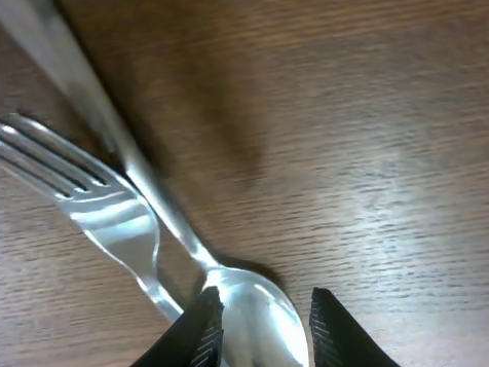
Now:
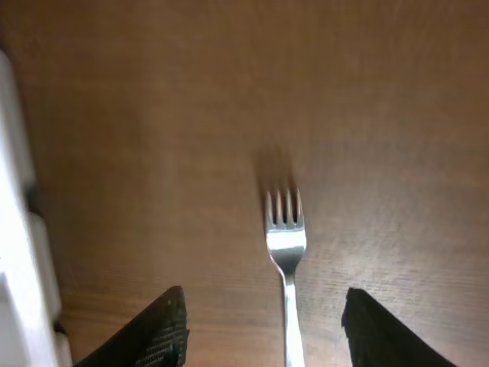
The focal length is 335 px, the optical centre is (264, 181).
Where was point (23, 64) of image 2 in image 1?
out of view
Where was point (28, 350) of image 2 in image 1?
out of view
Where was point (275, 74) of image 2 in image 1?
out of view
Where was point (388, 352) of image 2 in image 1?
on the gripper
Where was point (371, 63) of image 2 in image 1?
out of view
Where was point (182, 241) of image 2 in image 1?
out of view
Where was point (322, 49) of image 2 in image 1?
out of view
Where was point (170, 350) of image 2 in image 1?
on the gripper
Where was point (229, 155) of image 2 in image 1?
out of view
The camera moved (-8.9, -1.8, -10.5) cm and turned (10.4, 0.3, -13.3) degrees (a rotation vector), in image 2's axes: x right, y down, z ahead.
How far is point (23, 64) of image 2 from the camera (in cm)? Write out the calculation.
Same point in image 1: out of view, so can't triangulate
Depth by eye: about 18.5 cm
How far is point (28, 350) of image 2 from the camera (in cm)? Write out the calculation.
Same point in image 1: out of view, so can't triangulate
Depth by eye: about 19.5 cm
